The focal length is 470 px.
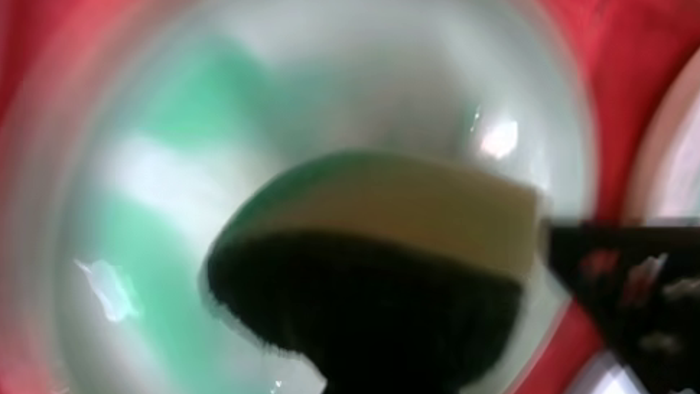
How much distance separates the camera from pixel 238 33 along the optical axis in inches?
5.02

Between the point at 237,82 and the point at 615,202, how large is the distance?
0.183 meters

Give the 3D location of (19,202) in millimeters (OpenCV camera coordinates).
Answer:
(-78, 1, 118)

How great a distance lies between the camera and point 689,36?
0.203 metres

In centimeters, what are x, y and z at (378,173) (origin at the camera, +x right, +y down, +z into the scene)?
(1.0, -0.7, 15.2)

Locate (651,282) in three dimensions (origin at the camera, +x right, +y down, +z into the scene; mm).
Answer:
(99, 28, 143)

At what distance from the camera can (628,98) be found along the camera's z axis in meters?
0.199

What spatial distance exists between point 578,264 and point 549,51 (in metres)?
0.082

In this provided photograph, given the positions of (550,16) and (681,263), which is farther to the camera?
(550,16)

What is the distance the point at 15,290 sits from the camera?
0.123 m

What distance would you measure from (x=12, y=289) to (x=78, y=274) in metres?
0.014

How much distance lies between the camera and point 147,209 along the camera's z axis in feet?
0.427

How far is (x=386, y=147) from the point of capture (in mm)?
155

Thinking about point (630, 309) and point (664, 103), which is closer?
point (630, 309)

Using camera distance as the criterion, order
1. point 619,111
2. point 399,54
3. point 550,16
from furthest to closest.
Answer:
point 619,111, point 550,16, point 399,54

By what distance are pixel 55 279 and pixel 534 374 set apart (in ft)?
0.673

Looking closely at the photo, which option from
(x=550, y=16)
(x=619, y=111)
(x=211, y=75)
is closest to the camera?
(x=211, y=75)

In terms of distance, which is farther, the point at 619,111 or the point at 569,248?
the point at 619,111

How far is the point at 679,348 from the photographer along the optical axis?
134 millimetres

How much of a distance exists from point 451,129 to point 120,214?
10.6 centimetres

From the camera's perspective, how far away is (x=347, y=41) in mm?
139

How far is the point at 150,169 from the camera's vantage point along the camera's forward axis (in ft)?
0.419

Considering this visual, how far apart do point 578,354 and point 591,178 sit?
9.8 cm
